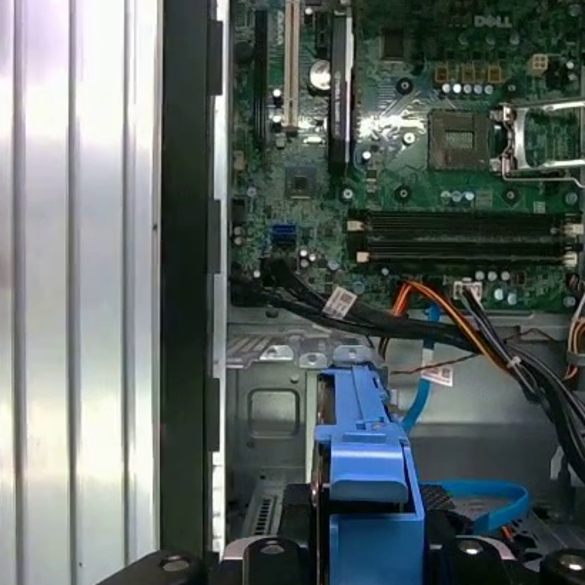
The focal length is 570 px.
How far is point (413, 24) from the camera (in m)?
0.394
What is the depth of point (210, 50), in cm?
23.9
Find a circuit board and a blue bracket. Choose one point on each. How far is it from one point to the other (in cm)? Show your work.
Circuit board: at (463, 44), depth: about 39.4 cm
Blue bracket: at (377, 544), depth: about 12.6 cm
Difference in the image plane: about 24.5 cm
Depth difference = 39.4 - 12.6 = 26.8 cm
Distance = sqrt(difference in the image plane^2 + depth difference^2) = sqrt(24.5^2 + 26.8^2) = 36.3 cm
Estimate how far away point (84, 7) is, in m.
0.408
